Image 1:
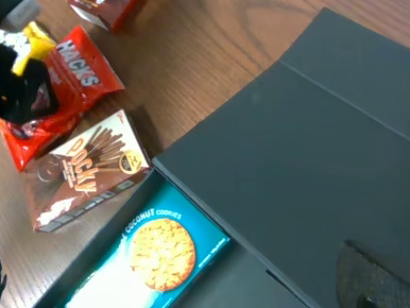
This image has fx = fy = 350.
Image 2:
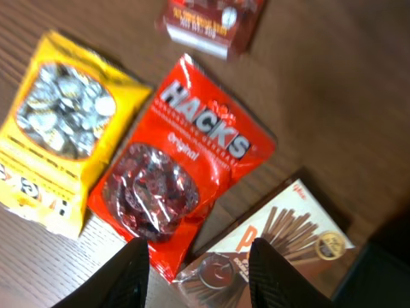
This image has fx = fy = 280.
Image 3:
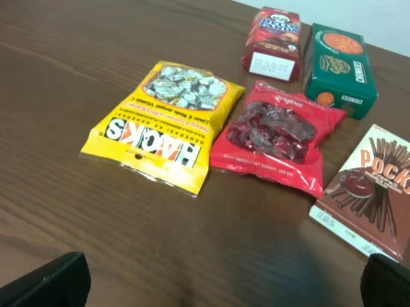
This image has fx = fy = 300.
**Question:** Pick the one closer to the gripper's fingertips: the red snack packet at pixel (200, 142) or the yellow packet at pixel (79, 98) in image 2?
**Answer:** red snack packet

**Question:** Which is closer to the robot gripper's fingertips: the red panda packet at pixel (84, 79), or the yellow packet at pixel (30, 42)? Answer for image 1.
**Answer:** red panda packet

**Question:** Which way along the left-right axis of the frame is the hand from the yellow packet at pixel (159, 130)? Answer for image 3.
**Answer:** right

